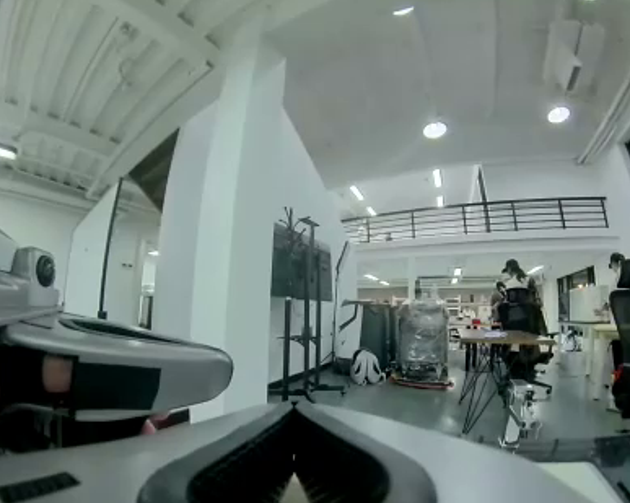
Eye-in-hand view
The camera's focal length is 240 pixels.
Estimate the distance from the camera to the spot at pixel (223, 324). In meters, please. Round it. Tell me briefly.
0.8 metres from the camera.

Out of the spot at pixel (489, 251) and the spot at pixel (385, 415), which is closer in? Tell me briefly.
The spot at pixel (385, 415) is closer to the camera.

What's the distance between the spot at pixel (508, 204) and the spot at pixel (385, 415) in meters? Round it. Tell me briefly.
Estimated: 6.0 metres.

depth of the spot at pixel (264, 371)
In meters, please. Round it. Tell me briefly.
About 0.9 metres from the camera.

